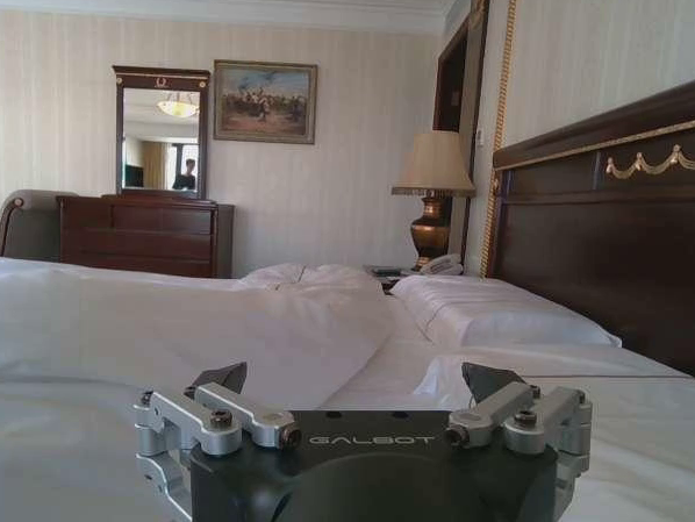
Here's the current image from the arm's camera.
Question: How far does the camera sit from pixel x=142, y=16? Round it. Say it as you would aloud.
Answer: Eleven feet.

Question: Need depth of pixel x=664, y=19 from the camera. Round it. Say it as you would aloud.
Answer: Three feet.

Question: How far apart are pixel x=126, y=193 and pixel x=31, y=441 in real space, point to point? Round it. Say it as you would aloud.
Answer: Twelve feet.

